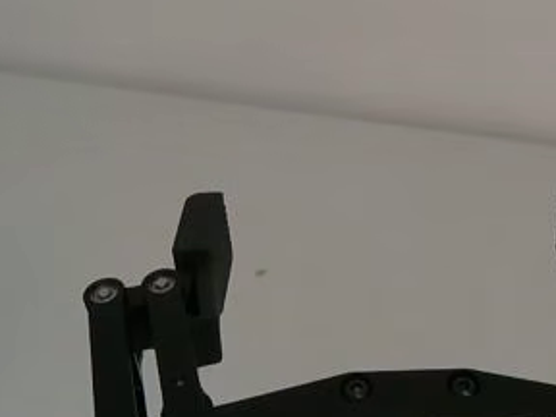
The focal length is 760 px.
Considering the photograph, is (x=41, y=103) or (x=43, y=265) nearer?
(x=43, y=265)

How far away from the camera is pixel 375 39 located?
18.01 inches

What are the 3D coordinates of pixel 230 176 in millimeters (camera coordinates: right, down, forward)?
(-26, -19, 440)

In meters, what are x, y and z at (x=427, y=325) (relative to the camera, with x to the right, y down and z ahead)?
(0.069, 0.053, 0.351)

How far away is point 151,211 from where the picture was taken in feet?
1.376

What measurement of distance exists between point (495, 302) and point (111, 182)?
0.721ft

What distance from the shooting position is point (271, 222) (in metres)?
0.408

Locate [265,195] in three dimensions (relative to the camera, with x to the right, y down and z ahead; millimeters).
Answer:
(-6, -8, 427)

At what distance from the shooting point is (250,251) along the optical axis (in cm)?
39.2

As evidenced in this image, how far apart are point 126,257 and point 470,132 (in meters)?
0.225

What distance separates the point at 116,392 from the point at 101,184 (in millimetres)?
309

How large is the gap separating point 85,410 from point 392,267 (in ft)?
0.505

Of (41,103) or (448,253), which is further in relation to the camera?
(41,103)

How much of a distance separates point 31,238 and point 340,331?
0.167m

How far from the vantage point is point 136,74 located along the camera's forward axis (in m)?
0.525

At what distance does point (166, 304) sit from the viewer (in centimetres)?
15.2

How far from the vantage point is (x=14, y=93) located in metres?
0.516

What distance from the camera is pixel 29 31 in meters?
0.529

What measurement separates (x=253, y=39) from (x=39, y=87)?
151 mm

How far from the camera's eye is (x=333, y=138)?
46.7 cm

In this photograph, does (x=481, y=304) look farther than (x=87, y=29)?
No
